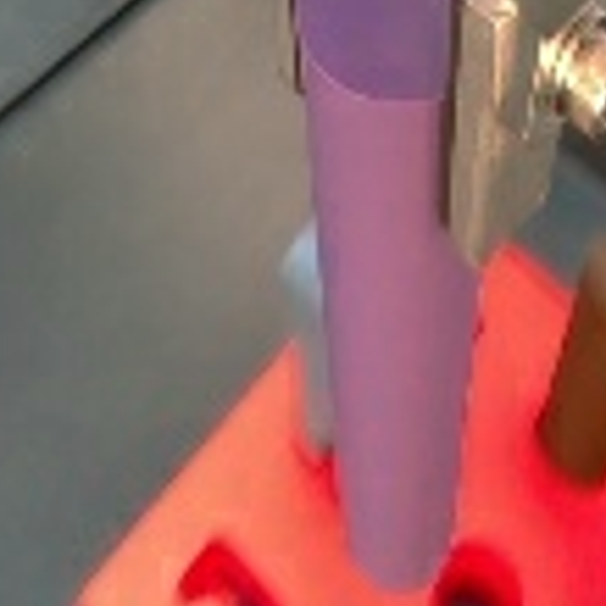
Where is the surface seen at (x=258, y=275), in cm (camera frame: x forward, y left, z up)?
(48.6, 2.4, 1.2)

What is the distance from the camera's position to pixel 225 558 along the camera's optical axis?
384 mm

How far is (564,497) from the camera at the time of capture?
369mm

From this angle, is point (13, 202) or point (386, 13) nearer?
point (386, 13)

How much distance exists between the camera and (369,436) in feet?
0.62

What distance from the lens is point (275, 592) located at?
0.36 metres

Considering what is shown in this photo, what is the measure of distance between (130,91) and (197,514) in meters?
0.25

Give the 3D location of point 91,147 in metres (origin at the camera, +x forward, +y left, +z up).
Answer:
(0.532, 0.126, 0.071)

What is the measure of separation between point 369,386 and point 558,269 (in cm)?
32.9

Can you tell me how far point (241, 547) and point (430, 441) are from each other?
196mm

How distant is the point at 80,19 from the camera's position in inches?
22.17

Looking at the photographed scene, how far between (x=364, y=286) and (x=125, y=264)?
1.183 ft

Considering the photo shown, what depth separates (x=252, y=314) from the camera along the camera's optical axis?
476 millimetres

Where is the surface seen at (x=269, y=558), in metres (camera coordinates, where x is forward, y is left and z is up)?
(0.367, 0.013, -0.080)

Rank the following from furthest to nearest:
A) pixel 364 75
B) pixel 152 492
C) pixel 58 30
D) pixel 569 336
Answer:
pixel 58 30 → pixel 152 492 → pixel 569 336 → pixel 364 75

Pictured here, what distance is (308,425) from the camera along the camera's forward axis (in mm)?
372

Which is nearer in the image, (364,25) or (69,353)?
(364,25)

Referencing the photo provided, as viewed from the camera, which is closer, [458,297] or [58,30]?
[458,297]

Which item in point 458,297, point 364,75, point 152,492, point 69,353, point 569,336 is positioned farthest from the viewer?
point 69,353

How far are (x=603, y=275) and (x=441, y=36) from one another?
0.19 metres

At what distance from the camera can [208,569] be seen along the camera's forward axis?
384 millimetres

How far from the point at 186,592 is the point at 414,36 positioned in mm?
282

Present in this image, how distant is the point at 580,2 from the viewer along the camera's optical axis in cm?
10.3
